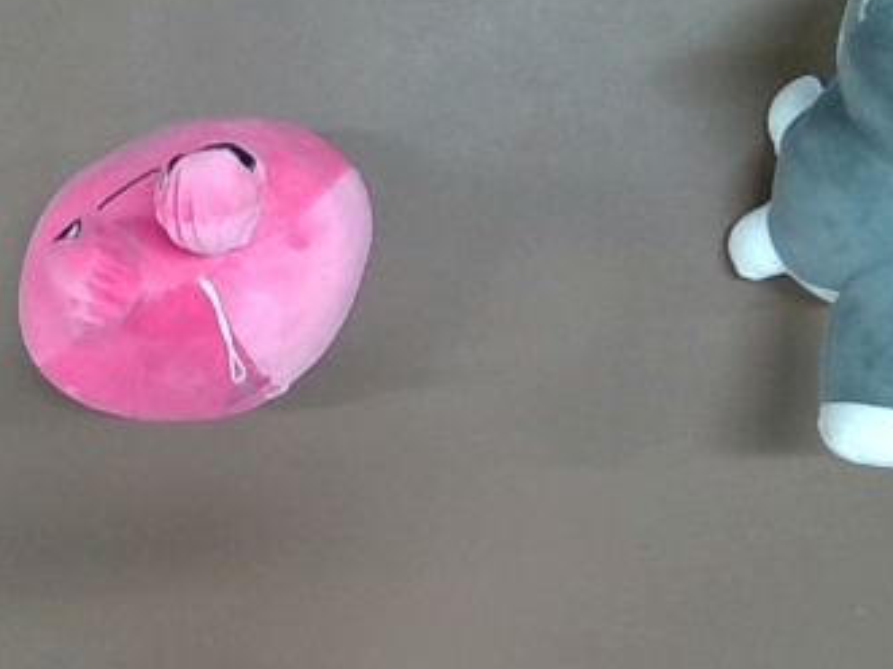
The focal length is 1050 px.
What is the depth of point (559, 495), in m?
0.631
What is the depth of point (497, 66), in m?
0.576
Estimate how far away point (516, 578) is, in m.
0.645
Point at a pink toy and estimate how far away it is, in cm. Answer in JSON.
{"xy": [195, 268], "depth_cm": 45.9}
